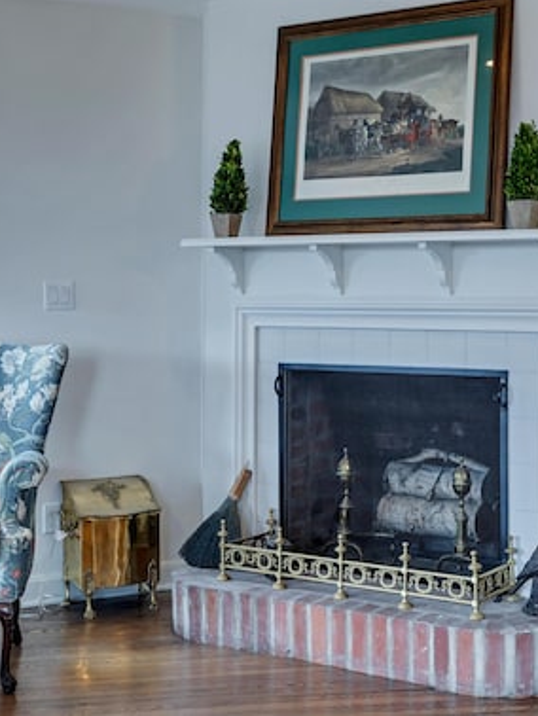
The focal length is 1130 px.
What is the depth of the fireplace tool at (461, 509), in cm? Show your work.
Edges: (468, 468), (454, 562)
True size across the line of sight: about 32.6 cm
Size in pixels = sqrt((468 - 454)^2 + (562 - 468)^2) = 95 px
Distance from the camera = focal length * true size / size in pixels = 1130 * 32.6 / 95 = 387.8 cm
